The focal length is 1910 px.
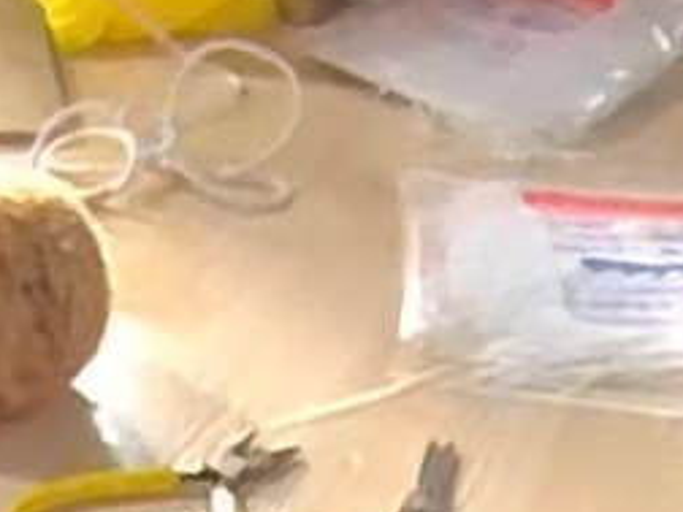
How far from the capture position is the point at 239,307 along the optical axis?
0.87 metres

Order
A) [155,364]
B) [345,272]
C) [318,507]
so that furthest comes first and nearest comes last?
[345,272]
[155,364]
[318,507]

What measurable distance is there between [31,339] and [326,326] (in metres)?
0.16

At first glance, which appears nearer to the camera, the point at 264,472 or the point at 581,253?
the point at 264,472

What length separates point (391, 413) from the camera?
2.607ft

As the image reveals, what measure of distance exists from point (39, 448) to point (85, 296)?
0.06 metres

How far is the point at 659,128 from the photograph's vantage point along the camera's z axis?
1.15 m

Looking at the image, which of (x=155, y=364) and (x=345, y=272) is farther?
(x=345, y=272)

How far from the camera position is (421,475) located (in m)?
0.75

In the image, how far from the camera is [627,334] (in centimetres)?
86.6

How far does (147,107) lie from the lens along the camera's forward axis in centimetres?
104.4

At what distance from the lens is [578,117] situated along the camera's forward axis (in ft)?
3.65

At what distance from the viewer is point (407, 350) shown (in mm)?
844

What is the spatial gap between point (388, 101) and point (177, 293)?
0.980 feet

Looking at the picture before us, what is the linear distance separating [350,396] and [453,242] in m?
0.15

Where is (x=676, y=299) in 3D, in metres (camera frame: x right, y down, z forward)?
(0.156, 0.020, 0.889)

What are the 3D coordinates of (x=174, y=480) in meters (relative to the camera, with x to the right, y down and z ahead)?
(-0.064, 0.086, 0.732)

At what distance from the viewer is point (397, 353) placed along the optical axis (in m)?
0.84

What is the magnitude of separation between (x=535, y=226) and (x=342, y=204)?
4.31 inches

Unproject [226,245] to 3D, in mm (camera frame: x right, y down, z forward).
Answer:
(-56, -5, 935)

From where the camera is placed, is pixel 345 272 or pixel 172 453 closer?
pixel 172 453

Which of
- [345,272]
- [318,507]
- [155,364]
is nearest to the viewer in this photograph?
[318,507]

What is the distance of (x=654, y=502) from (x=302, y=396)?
0.15 meters
